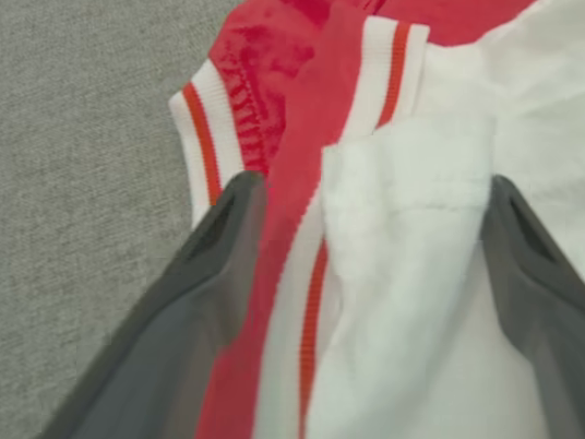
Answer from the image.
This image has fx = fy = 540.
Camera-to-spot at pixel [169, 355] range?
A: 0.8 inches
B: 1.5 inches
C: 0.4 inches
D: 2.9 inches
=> D: 2.9 inches
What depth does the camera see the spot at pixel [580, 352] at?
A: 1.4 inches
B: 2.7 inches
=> B: 2.7 inches
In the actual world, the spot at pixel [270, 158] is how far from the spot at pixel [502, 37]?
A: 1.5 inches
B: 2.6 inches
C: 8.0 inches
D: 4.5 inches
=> B: 2.6 inches
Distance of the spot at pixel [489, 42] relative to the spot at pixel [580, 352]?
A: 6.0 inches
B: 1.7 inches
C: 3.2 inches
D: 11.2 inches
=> C: 3.2 inches
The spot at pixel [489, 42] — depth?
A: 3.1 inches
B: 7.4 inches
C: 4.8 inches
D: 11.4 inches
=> C: 4.8 inches
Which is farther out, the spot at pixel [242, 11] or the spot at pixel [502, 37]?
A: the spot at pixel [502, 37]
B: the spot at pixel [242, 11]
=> B: the spot at pixel [242, 11]
